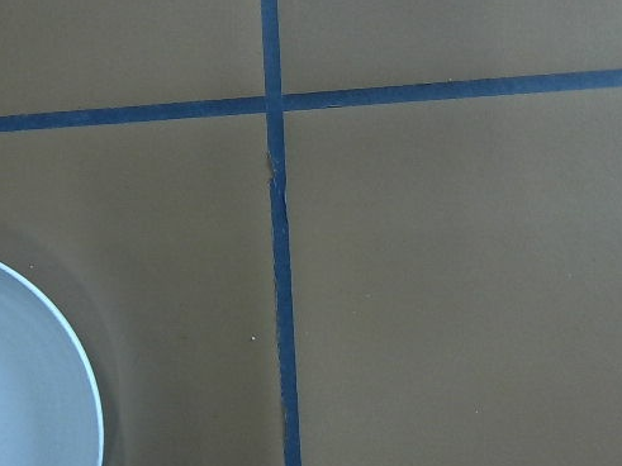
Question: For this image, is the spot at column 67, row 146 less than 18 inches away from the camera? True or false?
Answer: true

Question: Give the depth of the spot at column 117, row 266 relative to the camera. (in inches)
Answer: about 14.2 inches

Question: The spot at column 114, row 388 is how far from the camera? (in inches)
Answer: about 14.4 inches

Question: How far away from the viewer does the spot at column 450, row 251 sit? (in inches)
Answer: about 13.9 inches

